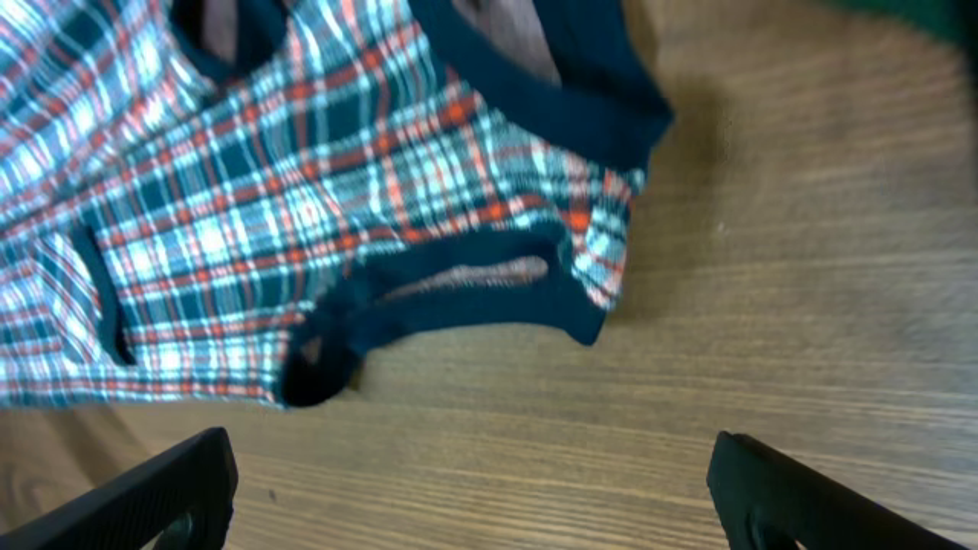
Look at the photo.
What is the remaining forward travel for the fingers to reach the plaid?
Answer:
5.6 inches
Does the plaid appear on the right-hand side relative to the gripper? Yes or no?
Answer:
no
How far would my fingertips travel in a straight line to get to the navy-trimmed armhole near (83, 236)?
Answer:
15.9 inches
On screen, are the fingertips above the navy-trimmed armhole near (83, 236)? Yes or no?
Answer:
no
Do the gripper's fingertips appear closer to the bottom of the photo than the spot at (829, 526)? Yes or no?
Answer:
no
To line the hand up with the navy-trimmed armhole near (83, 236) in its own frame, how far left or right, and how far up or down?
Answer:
left 11.7 inches, then down 2.1 inches
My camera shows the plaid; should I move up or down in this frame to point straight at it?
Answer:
up
